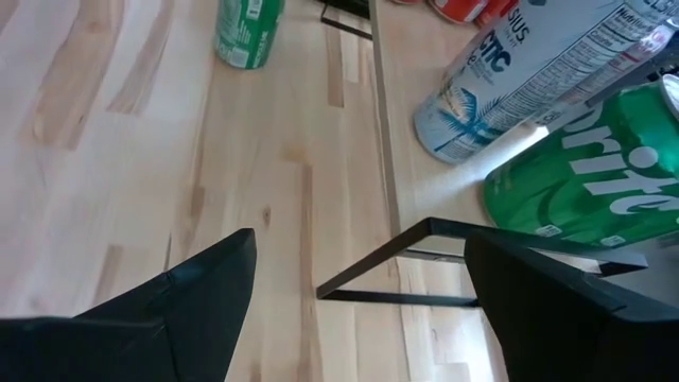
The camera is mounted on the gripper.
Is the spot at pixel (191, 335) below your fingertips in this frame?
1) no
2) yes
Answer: 2)
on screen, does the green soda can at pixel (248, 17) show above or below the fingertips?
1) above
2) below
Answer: 1)
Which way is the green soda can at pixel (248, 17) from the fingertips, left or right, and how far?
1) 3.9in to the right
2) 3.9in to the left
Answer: 2)
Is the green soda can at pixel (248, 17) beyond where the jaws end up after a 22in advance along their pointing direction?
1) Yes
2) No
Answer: 2)
